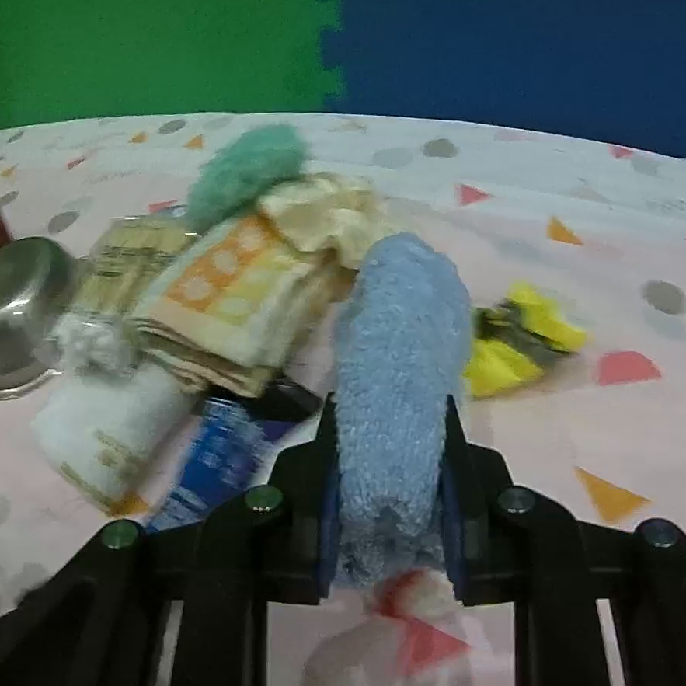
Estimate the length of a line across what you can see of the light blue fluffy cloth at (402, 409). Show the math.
Real size ≈ 2.3 cm
Edges: (336, 409), (444, 409)
Size in the image = 444 - 336 = 108 px
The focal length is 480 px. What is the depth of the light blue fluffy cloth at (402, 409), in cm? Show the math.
Depth = focal length · real size / size in the image = 480 · 2.3 / 108 = 10.2 cm
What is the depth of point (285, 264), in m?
0.24
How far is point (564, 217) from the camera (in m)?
0.33
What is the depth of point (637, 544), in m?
0.06
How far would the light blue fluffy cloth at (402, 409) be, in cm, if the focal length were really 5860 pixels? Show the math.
Depth = focal length · real size / size in the image = 5860 · 2.3 / 108 = 124.8 cm
